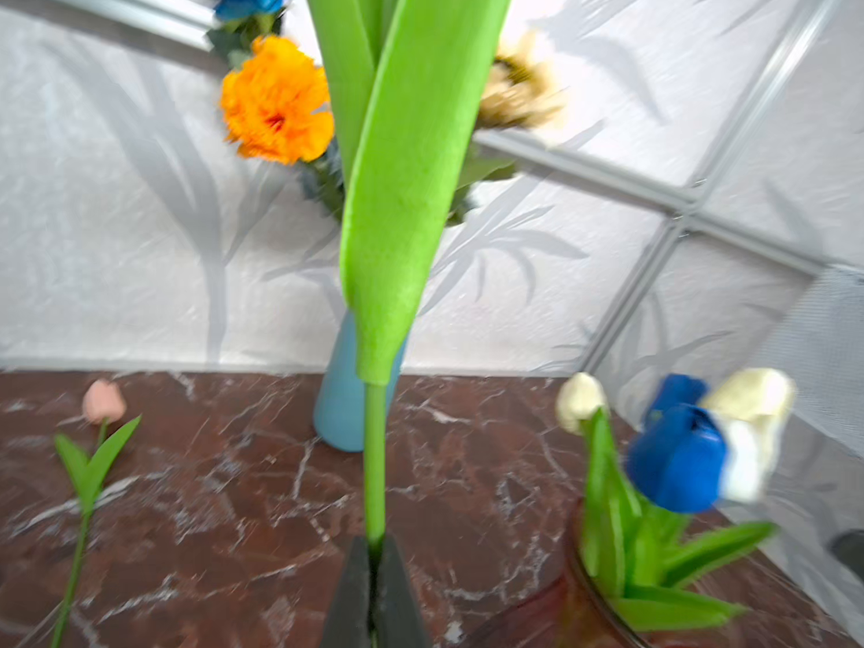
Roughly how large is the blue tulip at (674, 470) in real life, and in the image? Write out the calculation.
Actual size ≈ 3.8 cm
Opposite edges: (648, 498), (716, 428)
Apparent size = √((716 - 648)² + (498 - 428)²) = 98 px
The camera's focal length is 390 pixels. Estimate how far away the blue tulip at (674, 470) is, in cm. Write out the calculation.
Distance from the camera = focal length · actual size / apparent size = 390 · 3.8 / 98 = 15.1 cm
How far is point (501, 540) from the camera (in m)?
0.48
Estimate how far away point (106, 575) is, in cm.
33.3
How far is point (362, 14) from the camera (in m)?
0.07
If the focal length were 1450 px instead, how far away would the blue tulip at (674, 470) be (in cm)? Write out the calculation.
Distance from the camera = focal length · actual size / apparent size = 1450 · 3.8 / 98 = 56.2 cm
